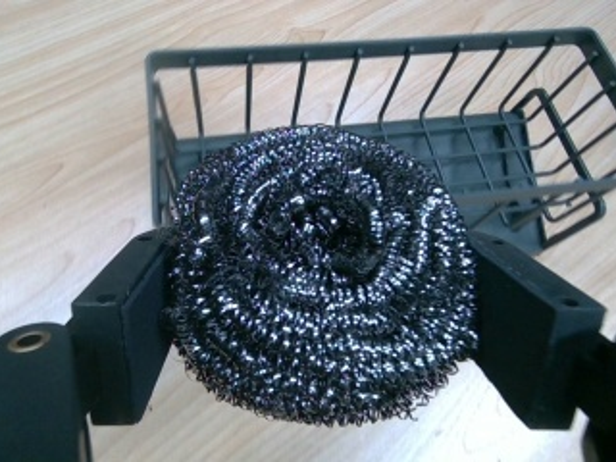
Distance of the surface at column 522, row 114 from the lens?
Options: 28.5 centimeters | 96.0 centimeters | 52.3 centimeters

28.5 centimeters

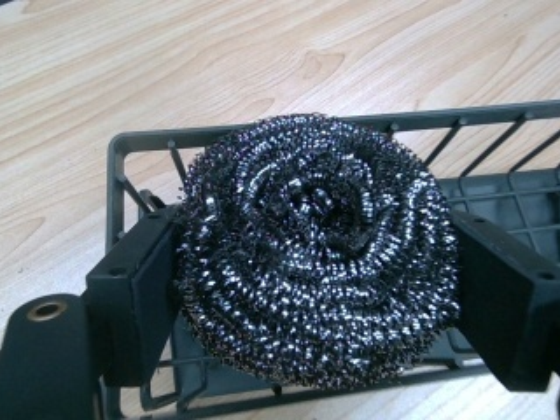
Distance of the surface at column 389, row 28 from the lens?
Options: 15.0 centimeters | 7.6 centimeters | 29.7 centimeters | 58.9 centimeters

29.7 centimeters

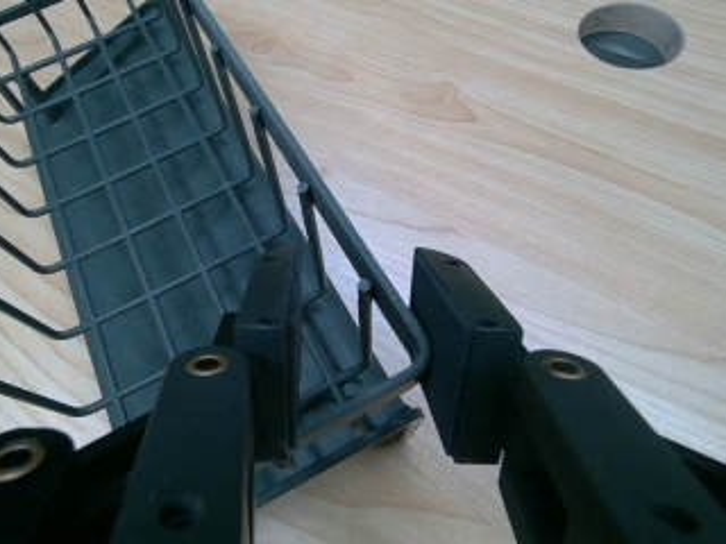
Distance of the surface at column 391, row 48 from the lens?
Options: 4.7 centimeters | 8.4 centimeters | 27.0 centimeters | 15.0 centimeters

27.0 centimeters

